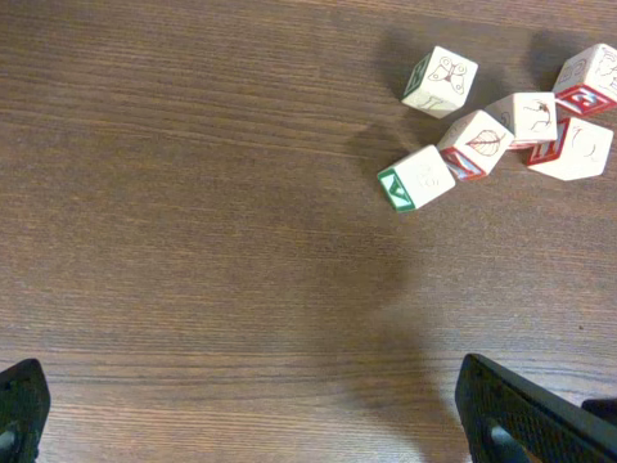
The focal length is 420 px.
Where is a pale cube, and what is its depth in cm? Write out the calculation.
Location: (570, 158)
Edges: (561, 179), (581, 119)
Size in the image = sqrt((581 - 561)**2 + (179 - 119)**2) = 63 px
True size ~ 4.1 cm
Distance from the camera = focal length * true size / size in the image = 420 * 4.1 / 63 = 27.3 cm
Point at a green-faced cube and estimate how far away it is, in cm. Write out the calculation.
Location: (415, 179)
Edges: (389, 196), (444, 163)
Size in the image = sqrt((444 - 389)**2 + (196 - 163)**2) = 64 px
True size ~ 3.9 cm
Distance from the camera = focal length * true size / size in the image = 420 * 3.9 / 64 = 25.6 cm
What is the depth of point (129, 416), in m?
0.267
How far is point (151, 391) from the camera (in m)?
0.269
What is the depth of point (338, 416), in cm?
27.8
